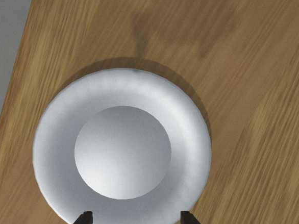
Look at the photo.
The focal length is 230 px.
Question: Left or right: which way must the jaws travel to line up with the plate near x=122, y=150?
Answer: left

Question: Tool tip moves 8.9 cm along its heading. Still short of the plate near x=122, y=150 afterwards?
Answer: Yep.

